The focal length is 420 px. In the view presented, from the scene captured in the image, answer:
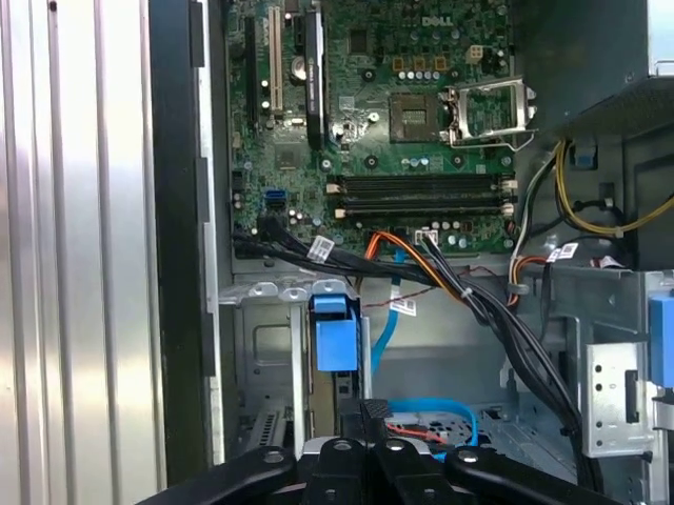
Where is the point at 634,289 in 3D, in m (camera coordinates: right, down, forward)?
(0.166, 0.017, 0.229)

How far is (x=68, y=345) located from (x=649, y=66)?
46.9 cm

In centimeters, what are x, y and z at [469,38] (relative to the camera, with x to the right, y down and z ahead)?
(11.7, -19.2, 36.0)

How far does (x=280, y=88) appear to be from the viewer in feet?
1.12

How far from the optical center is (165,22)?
19.6cm

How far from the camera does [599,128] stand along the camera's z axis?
318mm

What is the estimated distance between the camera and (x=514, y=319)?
29.6 centimetres

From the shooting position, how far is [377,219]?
354 millimetres

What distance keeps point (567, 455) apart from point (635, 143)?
0.27 meters

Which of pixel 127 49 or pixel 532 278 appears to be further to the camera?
pixel 127 49

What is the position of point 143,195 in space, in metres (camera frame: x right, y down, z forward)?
(-0.171, -0.057, 0.370)

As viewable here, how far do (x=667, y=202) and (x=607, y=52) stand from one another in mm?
130

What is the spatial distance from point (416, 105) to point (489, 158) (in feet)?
0.26

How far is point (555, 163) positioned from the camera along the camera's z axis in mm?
355

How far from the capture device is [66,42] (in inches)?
14.43

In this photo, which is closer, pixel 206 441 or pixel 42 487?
pixel 206 441

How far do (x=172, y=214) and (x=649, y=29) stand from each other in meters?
0.27

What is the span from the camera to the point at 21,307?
36.6 cm

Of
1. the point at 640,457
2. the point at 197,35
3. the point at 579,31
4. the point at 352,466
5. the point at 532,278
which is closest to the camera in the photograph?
the point at 352,466

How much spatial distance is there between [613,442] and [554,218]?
21.2cm

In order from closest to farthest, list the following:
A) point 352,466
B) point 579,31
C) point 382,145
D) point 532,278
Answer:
1. point 352,466
2. point 579,31
3. point 532,278
4. point 382,145

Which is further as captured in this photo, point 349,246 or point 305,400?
point 349,246

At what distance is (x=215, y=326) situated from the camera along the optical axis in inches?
8.09
